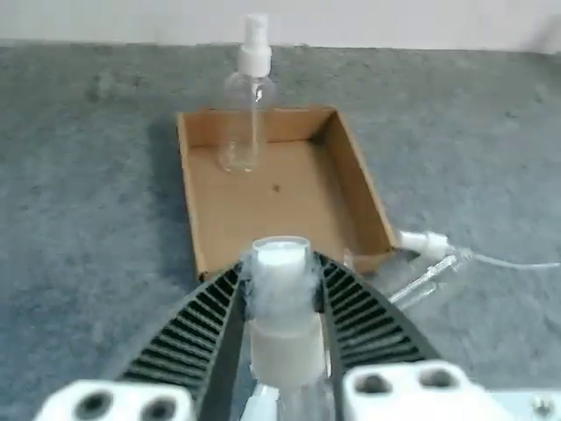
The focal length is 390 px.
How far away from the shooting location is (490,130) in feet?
1.472

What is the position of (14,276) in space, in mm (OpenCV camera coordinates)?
(-191, 48, 285)

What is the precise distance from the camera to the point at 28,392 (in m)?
0.248

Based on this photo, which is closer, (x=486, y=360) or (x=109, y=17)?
(x=486, y=360)

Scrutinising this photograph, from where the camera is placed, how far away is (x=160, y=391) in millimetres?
77

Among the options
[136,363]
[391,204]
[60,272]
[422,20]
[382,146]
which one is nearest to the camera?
[136,363]

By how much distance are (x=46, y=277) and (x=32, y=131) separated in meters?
0.146

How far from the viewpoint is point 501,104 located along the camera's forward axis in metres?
0.476

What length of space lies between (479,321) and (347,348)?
0.912ft

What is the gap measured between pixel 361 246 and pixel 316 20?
284 mm

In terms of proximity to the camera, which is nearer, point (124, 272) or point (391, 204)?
point (124, 272)

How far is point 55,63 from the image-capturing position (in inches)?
15.92

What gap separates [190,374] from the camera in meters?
0.087

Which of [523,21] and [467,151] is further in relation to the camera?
[523,21]

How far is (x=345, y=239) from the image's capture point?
1.124ft

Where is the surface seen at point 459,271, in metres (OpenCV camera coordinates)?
(0.154, 0.053, 0.342)

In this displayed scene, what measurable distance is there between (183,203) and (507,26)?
48.7 centimetres

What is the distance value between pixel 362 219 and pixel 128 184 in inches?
8.04

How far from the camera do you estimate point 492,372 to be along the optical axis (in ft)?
0.983

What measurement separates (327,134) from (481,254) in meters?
0.180

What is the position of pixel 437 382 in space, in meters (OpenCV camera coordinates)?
(0.031, 0.034, 0.079)

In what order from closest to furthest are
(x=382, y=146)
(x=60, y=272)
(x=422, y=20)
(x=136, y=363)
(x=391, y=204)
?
1. (x=136, y=363)
2. (x=60, y=272)
3. (x=391, y=204)
4. (x=382, y=146)
5. (x=422, y=20)

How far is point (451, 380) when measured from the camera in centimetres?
7.8
